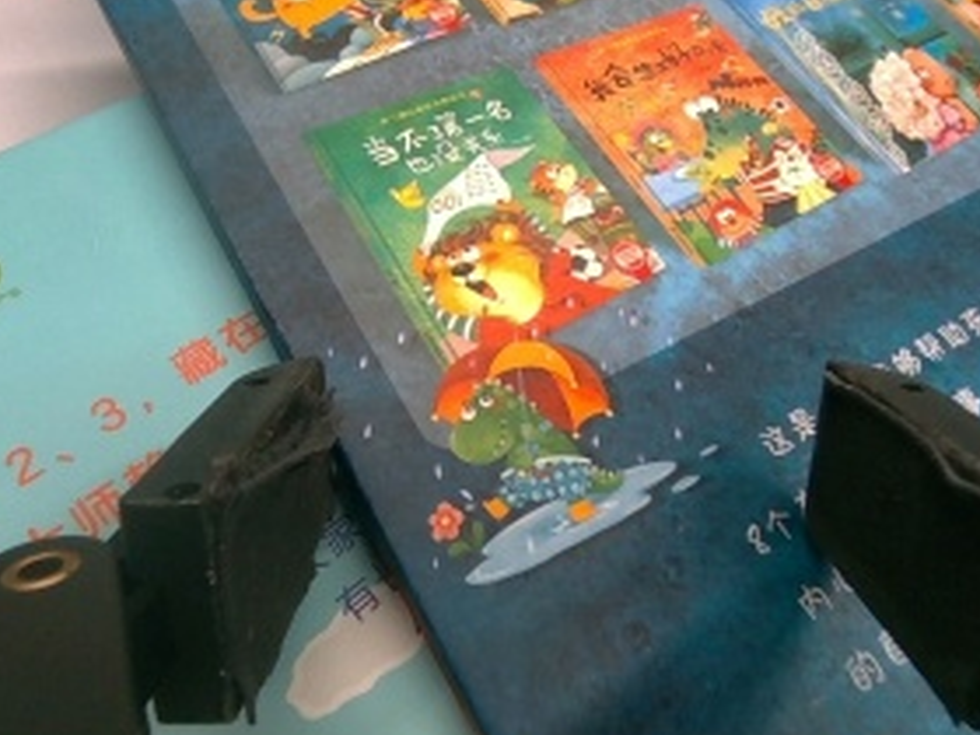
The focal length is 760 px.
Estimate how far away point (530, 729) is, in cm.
9.4
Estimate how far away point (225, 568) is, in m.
0.07
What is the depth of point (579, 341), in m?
0.14
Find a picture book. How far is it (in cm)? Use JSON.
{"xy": [726, 159], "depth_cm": 16.8}
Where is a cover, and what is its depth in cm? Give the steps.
Pixel: (334, 8)
Endpoints: (239, 19), (467, 19)
Apparent size = 467 - 239 = 228 px
Real size ≈ 5.3 cm
Distance from the camera = focal length · real size / apparent size = 760 · 5.3 / 228 = 17.7 cm
